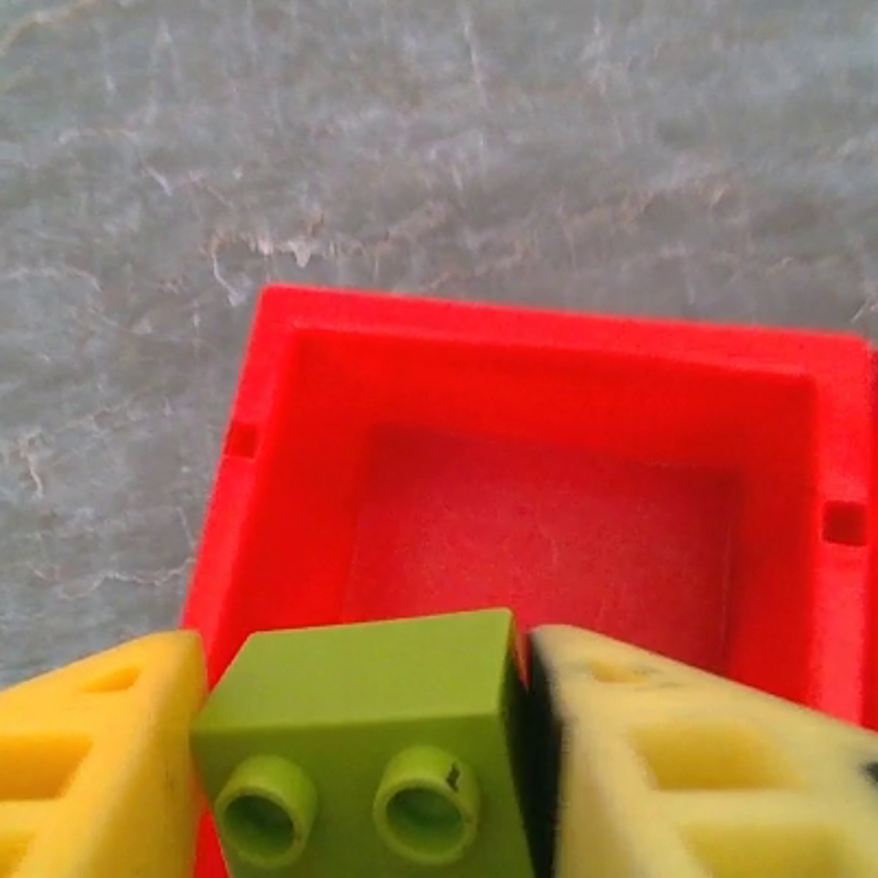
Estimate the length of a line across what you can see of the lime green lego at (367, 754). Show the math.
Physical size: about 3.1 cm
Edge pixels: (199, 767), (519, 743)
Size in pixels = sqrt((519 - 199)^2 + (767 - 743)^2) = 321 px
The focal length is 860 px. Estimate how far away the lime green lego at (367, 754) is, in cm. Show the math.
Depth = focal length * physical size / size in pixels = 860 * 3.1 / 321 = 8.3 cm
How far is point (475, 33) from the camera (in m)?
0.290
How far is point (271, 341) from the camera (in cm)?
18.0
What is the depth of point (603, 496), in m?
0.228
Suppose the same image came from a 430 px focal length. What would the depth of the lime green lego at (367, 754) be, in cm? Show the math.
Depth = focal length * physical size / size in pixels = 430 * 3.1 / 321 = 4.2 cm
